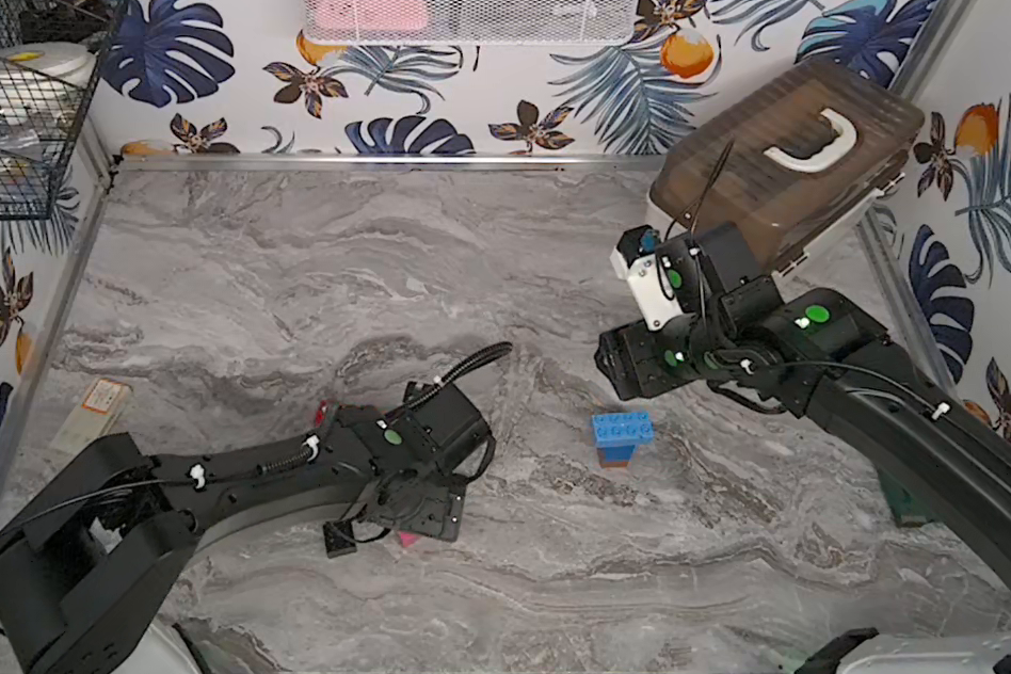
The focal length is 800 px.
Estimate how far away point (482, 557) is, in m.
0.87
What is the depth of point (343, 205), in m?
1.19
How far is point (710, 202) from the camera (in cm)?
96.9
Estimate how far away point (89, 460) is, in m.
0.47
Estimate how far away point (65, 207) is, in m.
1.18
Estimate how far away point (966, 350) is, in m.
1.03
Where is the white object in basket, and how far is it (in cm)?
(33, 91), 82.5 cm
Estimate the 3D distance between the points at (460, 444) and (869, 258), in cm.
76.4
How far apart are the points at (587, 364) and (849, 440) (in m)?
0.50
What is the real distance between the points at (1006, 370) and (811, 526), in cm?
31.7
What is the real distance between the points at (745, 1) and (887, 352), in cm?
67.1
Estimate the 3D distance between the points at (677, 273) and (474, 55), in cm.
60.4
